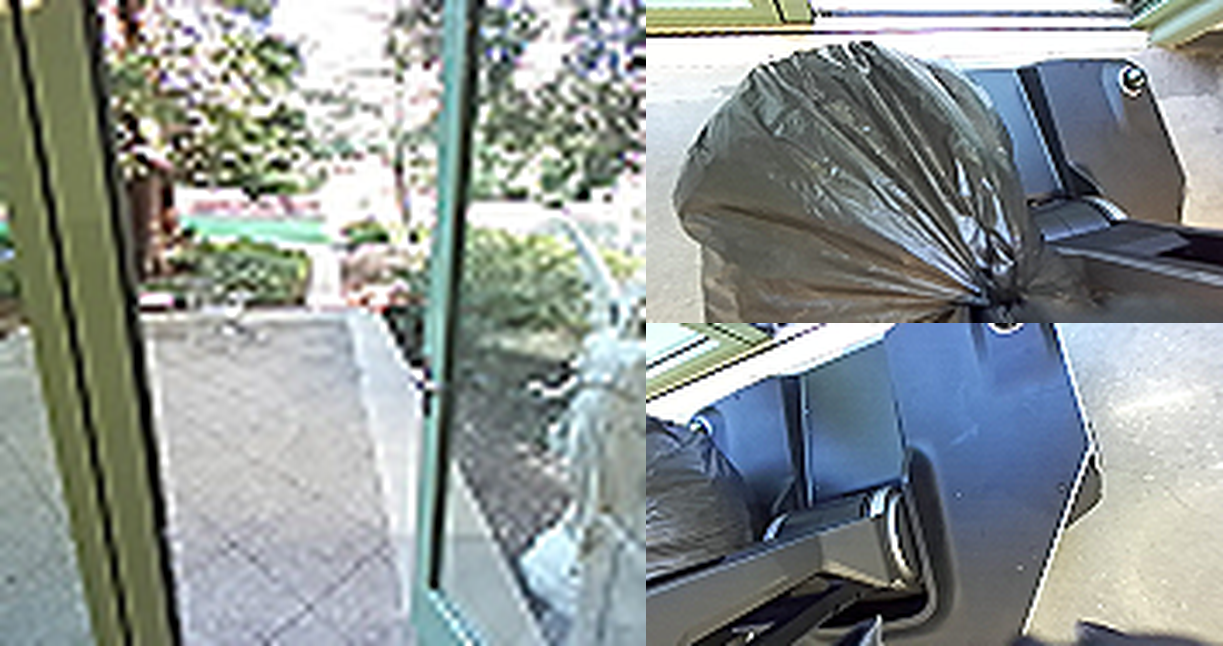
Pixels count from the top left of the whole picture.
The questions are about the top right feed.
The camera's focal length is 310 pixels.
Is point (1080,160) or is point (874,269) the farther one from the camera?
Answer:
Point (1080,160)
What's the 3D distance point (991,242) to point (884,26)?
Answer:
Around 0.798 meters
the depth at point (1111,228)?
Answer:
Around 0.374 meters
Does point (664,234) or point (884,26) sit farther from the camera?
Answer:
Point (884,26)
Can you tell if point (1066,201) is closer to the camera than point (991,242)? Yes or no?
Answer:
No
